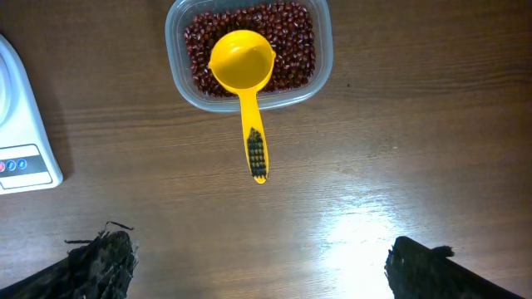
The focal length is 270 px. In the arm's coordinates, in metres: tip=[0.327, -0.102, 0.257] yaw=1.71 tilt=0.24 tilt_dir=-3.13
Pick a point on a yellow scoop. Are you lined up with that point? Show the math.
Yellow scoop: pixel (243, 56)
Going straight down, the gripper lands at: (259, 151)
Offset right in the picture ~ -0.015 m
Offset up in the picture ~ 0.092 m
Picture right, in the arm's axes = (cos(yaw), sin(yaw)) = (cos(1.71), sin(1.71)) = (-0.139, 0.990)
Picture up, in the arm's axes = (-sin(yaw), cos(yaw)) = (-0.990, -0.139)
Move = offset right * picture right + offset up * picture up = -0.015 * (-0.139, 0.990) + 0.092 * (-0.990, -0.139) = (-0.089, -0.028) m
New position = tip + move = (0.327, -0.102) + (-0.089, -0.028) = (0.238, -0.130) m
Distance to move = sqrt((-0.089)**2 + (-0.028)**2) = 0.093 m
Lined up (within 0.02 m)? 0.093 >= 0.02, so no
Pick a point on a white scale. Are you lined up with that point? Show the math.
White scale: pixel (30, 173)
Going straight down, the gripper lands at: (259, 151)
Offset right in the picture ~ -0.295 m
Offset up in the picture ~ -0.044 m
Picture right, in the arm's axes = (cos(yaw), sin(yaw)) = (cos(1.71), sin(1.71)) = (-0.139, 0.990)
Picture up, in the arm's axes = (-sin(yaw), cos(yaw)) = (-0.990, -0.139)
Move = offset right * picture right + offset up * picture up = -0.295 * (-0.139, 0.990) + (-0.044) * (-0.990, -0.139) = (0.085, -0.286) m
New position = tip + move = (0.327, -0.102) + (0.085, -0.286) = (0.412, -0.388) m
Distance to move = sqrt(0.085**2 + (-0.286)**2) = 0.298 m
Lined up (within 0.02 m)? 0.298 >= 0.02, so no
